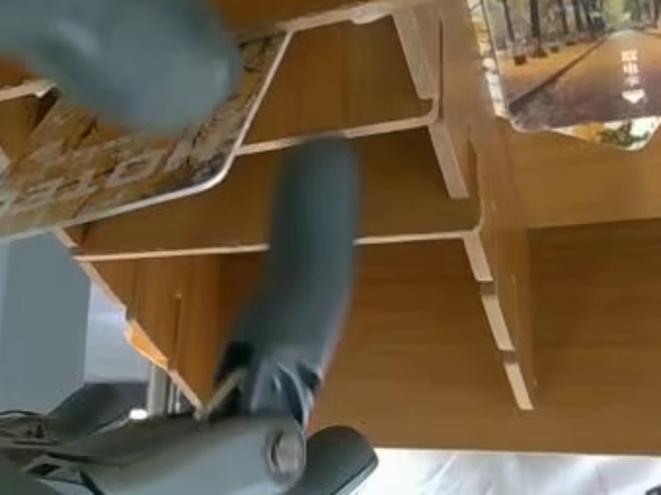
Distance of pixel (28,92) from the lens (centimetres)?
17.1 cm
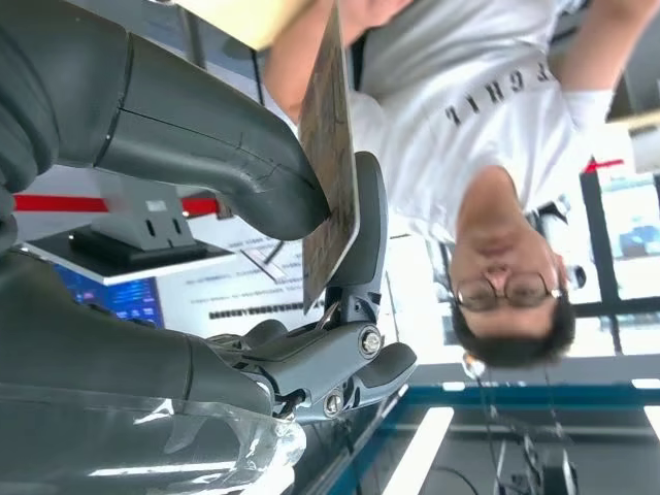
Distance of pixel (466,207) from the lens (centimetres)?
81.0 cm
